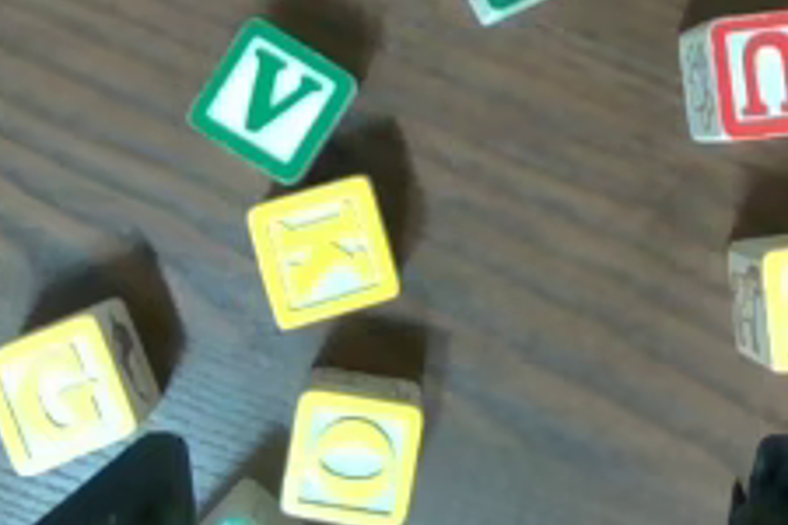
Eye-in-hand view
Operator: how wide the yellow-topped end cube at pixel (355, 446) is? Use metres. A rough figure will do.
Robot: 0.03 metres
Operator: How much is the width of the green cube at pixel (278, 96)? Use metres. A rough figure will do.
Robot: 0.03 metres
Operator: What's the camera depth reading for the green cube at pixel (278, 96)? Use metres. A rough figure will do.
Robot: 0.27 metres
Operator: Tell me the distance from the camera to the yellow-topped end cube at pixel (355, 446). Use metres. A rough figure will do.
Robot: 0.27 metres
